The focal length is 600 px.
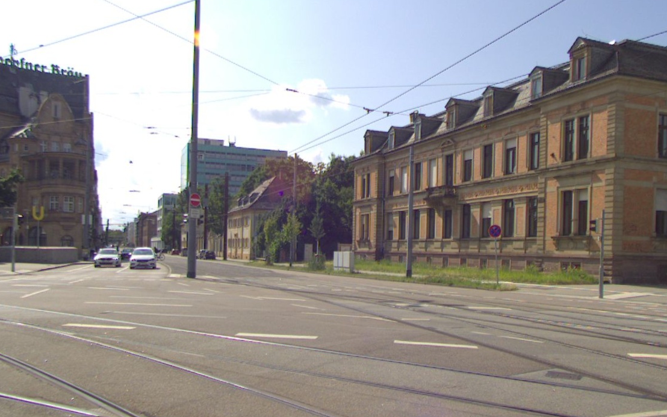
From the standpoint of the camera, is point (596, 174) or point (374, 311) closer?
point (374, 311)

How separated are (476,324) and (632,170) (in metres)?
24.7

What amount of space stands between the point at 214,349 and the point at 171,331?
2.24 m

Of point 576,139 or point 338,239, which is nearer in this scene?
point 576,139

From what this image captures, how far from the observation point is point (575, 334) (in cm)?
1126

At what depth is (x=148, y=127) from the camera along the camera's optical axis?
2753 centimetres

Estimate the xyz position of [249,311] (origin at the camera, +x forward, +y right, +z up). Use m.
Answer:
(13.42, -1.91, -2.25)

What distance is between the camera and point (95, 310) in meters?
13.3

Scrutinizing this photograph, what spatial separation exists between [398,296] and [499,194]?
2540 centimetres

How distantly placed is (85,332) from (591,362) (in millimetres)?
7985

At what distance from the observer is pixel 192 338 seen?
953 cm

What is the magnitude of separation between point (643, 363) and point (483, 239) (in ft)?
121

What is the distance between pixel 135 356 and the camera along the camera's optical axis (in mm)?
7887

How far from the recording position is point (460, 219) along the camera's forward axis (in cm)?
4753

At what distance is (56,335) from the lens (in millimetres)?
9551

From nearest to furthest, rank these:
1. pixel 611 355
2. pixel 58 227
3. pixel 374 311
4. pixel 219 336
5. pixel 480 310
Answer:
pixel 611 355 → pixel 219 336 → pixel 374 311 → pixel 480 310 → pixel 58 227

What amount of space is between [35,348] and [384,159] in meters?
53.4

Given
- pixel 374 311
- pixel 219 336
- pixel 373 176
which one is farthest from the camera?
pixel 373 176

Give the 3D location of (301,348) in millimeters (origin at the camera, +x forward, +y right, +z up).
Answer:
(8857, -487, -2037)

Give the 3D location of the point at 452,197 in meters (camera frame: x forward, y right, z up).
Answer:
(47.63, 9.41, 0.82)

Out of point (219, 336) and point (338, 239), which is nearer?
point (219, 336)

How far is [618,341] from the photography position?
1039cm

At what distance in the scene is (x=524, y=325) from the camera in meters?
12.5
